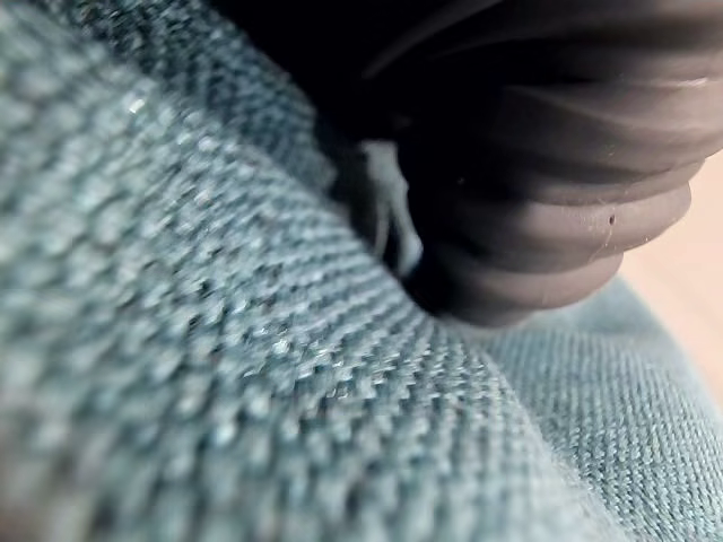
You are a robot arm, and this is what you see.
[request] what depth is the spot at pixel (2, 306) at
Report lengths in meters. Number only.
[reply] 0.044
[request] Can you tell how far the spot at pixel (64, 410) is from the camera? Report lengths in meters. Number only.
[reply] 0.031
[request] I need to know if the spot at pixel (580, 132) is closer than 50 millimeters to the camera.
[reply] No
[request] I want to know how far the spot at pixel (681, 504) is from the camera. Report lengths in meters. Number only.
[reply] 0.074
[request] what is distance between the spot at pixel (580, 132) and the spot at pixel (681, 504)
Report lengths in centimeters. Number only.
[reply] 8.0
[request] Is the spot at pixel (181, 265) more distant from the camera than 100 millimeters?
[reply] No
